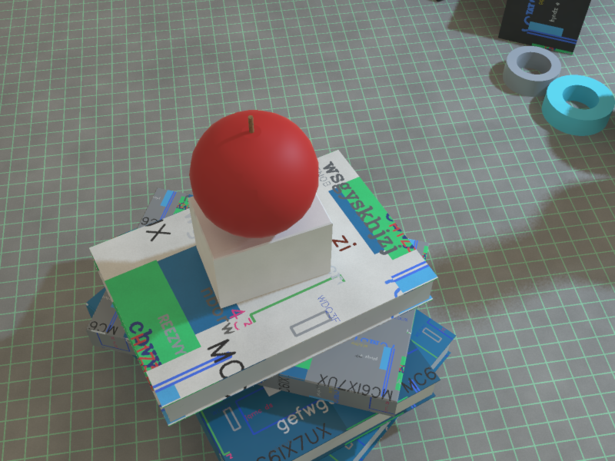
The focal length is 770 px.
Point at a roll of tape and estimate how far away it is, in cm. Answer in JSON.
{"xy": [534, 61], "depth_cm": 73.6}
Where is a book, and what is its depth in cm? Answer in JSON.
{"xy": [267, 326], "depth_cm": 45.6}
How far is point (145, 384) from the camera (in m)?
0.536
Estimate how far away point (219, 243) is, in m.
0.431
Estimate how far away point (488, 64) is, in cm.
74.6
